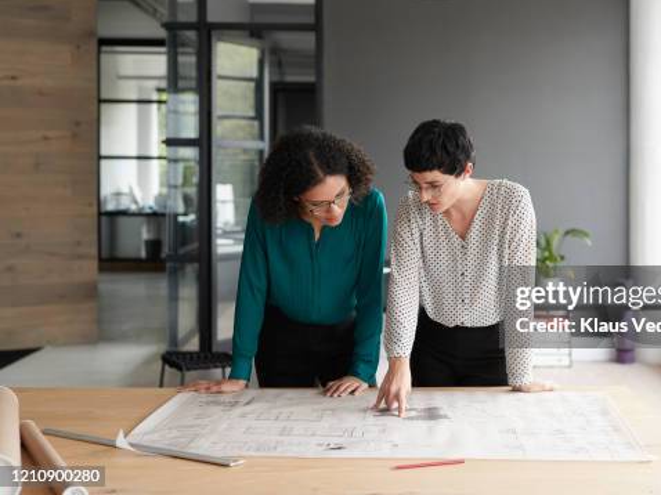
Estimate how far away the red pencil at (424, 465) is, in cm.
178.8
